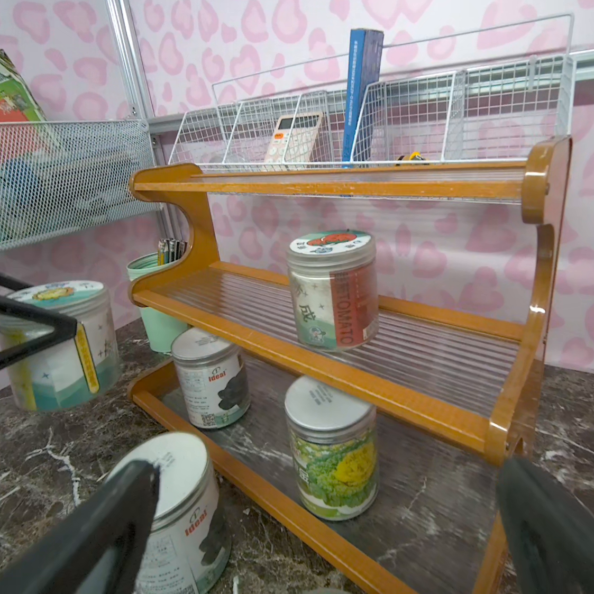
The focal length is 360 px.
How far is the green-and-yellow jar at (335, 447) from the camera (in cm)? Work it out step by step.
True size: about 7.7 cm
Edge pixels: (290, 449), (376, 446)
Size in the image = sqrt((376 - 290)^2 + (449 - 446)^2) = 86 px
Distance = focal length * true size / size in the image = 360 * 7.7 / 86 = 32.2 cm
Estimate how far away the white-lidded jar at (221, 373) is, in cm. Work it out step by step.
True size: about 8.0 cm
Edge pixels: (180, 385), (245, 367)
Size in the image = sqrt((245 - 180)^2 + (385 - 367)^2) = 67 px
Distance = focal length * true size / size in the image = 360 * 8.0 / 67 = 43.0 cm
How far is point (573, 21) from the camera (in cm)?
39.7
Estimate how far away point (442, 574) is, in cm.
29.7
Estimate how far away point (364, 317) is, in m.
0.324
